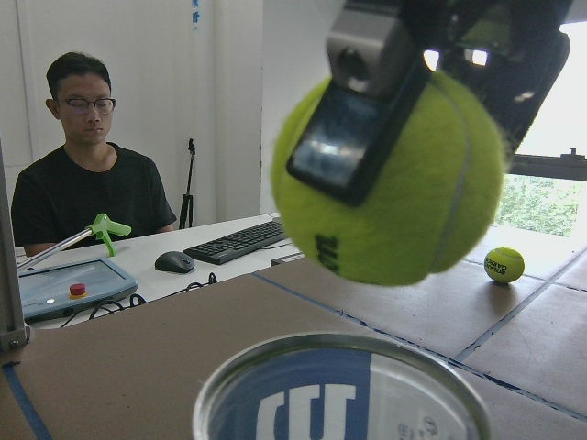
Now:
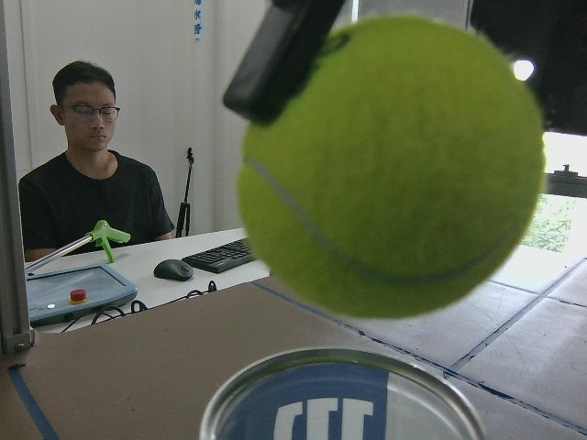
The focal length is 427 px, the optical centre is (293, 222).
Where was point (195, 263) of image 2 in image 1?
[197, 255]
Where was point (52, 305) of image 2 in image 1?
[52, 300]
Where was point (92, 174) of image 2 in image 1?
[91, 167]
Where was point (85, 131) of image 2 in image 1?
[81, 125]
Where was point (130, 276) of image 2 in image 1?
[131, 269]
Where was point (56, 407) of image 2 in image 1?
[50, 405]
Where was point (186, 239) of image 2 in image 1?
[187, 231]
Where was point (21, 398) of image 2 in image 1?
[15, 396]
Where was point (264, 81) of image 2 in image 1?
moved
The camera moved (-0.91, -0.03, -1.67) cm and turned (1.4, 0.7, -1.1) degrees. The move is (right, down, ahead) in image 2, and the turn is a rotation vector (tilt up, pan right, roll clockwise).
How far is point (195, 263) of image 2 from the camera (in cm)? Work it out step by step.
In image 1: (197, 255)
Lens distortion: small
Corrected for the turn = (197, 255) rotated by (-1.4, -0.7, 1.1) degrees = (191, 264)
Shift in x = 191 − 195 = -4 px, too small to triangulate
Depth by eye ≈ 114.3 cm
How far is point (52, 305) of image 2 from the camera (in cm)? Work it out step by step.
In image 1: (52, 300)
Lens distortion: small
Corrected for the turn = (52, 300) rotated by (-1.4, -0.7, 1.1) degrees = (42, 307)
Shift in x = 42 − 52 = -10 px
Pixels from centre = 42 − 293 = -251 px
Depth = (focal length × move right − pixels from centre × move ahead) ÷ shift = (427 × (-0.91) − (-251) × (-1.67)) ÷ (-10) = (-388.57 − 419.17) ÷ (-10) = -807.74 ÷ (-10) = 80.8 cm
